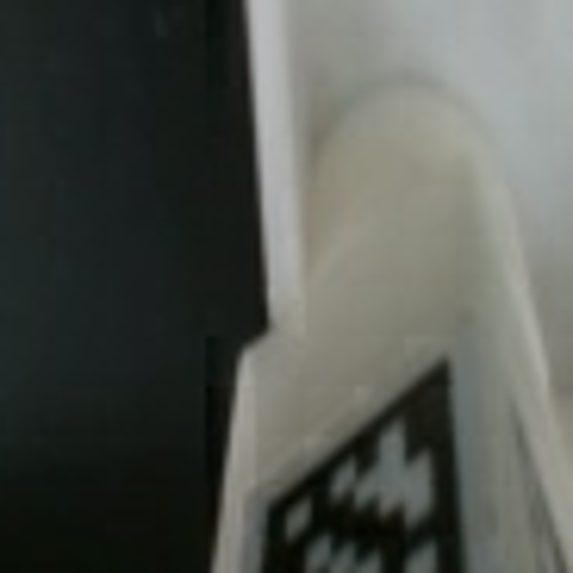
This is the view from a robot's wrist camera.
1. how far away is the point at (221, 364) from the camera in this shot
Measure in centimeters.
14.9 centimeters
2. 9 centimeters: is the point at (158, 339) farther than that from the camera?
Yes
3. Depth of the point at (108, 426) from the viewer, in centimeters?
15.3 centimeters
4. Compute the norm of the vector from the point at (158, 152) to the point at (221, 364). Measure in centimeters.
2.1 centimeters
